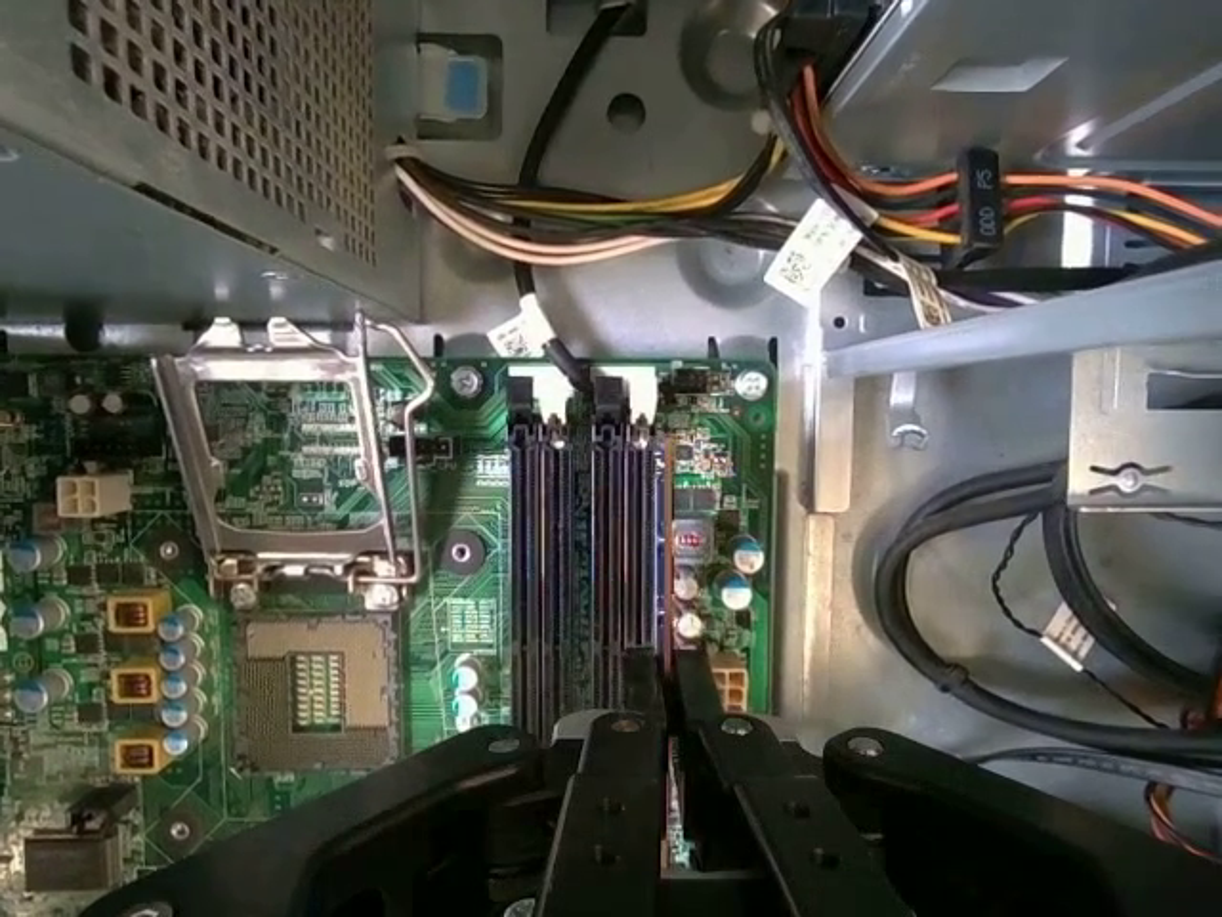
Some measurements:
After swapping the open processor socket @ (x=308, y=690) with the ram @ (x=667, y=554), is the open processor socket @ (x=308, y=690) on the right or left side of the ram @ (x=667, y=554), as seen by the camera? right
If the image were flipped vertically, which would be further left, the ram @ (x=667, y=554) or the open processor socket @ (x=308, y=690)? the open processor socket
